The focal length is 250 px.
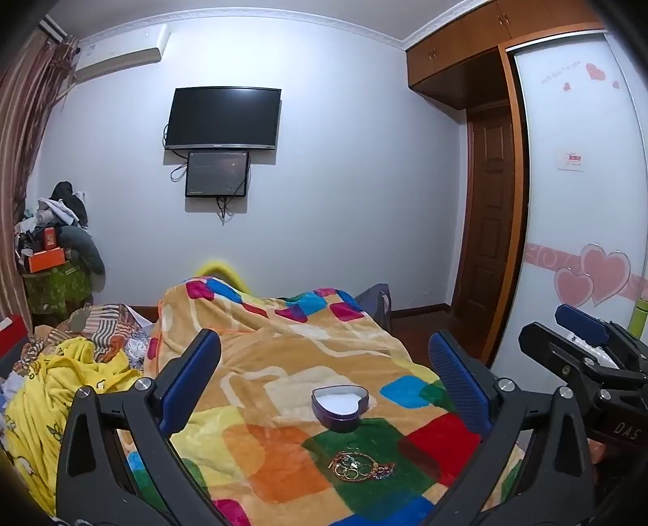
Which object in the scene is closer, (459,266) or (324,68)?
(324,68)

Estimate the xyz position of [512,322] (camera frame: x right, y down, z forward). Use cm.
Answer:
(100.7, 33.3, 102.6)

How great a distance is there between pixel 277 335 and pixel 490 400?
1.967ft

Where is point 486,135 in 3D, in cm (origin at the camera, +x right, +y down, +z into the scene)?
(144.4, -111.8, 166.6)

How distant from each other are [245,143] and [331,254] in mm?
970

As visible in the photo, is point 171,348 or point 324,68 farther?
point 324,68

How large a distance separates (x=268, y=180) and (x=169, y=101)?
0.956 meters

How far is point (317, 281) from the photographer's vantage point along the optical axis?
181.0cm

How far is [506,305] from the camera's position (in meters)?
1.041

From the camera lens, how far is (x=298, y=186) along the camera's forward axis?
161.6 centimetres

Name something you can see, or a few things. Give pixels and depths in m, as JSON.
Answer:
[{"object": "colourful blanket", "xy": [283, 441], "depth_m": 0.293}, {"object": "open purple heart-shaped box", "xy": [340, 407], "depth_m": 0.356}]

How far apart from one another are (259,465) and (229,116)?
5.462 ft

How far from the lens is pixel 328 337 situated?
0.813 meters

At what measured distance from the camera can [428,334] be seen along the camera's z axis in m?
1.861

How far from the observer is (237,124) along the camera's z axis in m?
1.328

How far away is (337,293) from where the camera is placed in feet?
3.464

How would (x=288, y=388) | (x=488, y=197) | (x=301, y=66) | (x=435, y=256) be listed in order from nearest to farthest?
(x=288, y=388) → (x=301, y=66) → (x=488, y=197) → (x=435, y=256)

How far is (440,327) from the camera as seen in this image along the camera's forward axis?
1.968m
